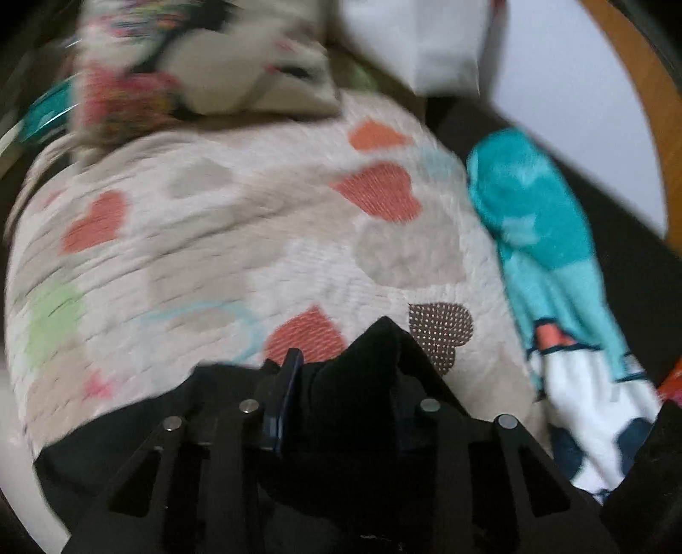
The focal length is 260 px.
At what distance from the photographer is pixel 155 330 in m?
0.162

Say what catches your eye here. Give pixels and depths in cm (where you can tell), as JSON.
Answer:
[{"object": "teal blanket", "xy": [537, 222], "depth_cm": 21.7}, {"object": "printed cushion", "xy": [205, 73]}, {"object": "heart-patterned quilt", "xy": [213, 239], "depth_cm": 20.3}]

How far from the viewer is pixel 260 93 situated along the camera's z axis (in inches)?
9.16

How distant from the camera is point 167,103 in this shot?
191 mm

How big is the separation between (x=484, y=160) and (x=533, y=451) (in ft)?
1.126

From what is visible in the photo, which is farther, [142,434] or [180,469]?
[142,434]

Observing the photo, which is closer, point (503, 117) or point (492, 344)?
point (492, 344)

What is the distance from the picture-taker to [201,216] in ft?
0.669

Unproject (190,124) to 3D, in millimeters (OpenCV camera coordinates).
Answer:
(-180, -196, 234)

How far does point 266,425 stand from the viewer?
2.74 inches

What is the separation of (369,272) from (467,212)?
0.558 feet

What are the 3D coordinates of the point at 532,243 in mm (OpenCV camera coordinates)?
(205, -46, 222)

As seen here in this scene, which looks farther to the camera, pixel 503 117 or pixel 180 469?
pixel 503 117

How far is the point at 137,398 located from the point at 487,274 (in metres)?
0.350

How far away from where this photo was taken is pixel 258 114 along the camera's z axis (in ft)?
0.885

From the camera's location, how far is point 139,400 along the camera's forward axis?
0.437ft

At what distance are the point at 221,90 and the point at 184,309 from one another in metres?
0.238

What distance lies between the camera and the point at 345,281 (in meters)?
0.220
